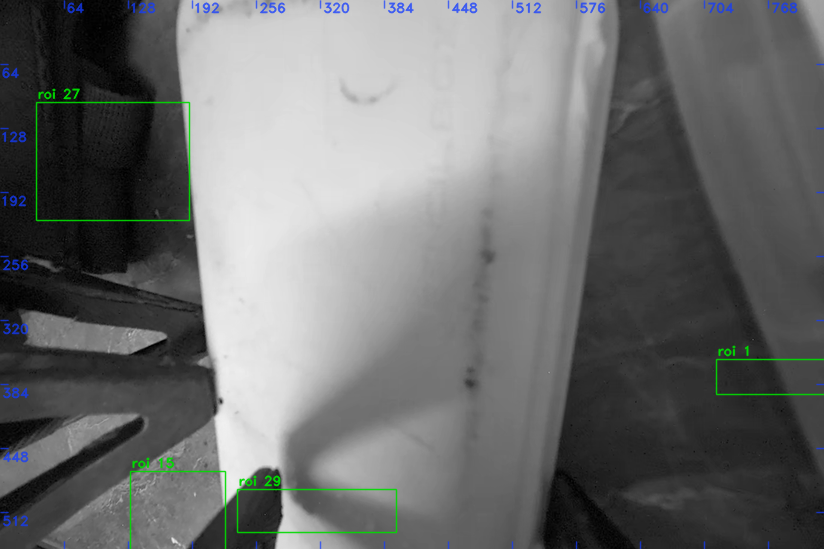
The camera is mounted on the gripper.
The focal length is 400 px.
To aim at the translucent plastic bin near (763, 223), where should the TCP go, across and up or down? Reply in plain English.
Centering the claw on the translucent plastic bin near (763, 223) means moving it 2.3 in to the right and 2.4 in up.
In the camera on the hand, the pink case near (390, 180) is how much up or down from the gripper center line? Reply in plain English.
To bring the jaws onto the pink case near (390, 180) vertically in the wrist view, the gripper should travel 2.7 in up.
